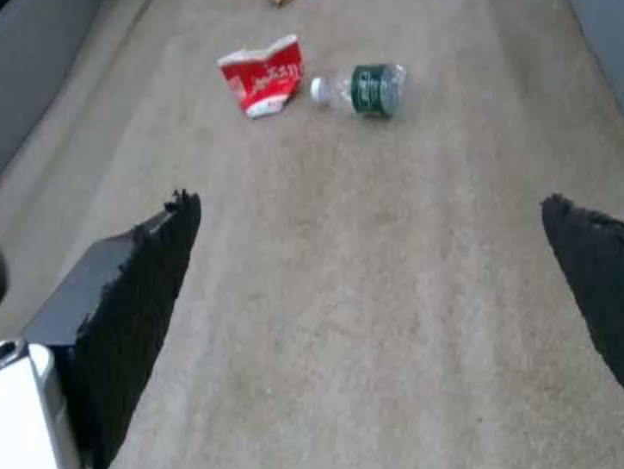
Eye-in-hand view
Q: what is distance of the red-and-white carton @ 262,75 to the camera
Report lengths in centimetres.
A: about 77.2 centimetres
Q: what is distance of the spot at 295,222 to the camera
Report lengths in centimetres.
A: about 61.1 centimetres
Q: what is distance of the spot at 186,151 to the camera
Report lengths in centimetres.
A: about 81.0 centimetres
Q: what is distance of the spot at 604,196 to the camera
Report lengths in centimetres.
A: about 46.0 centimetres
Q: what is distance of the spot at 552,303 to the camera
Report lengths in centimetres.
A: about 42.1 centimetres
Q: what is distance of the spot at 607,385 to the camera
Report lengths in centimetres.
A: about 36.7 centimetres
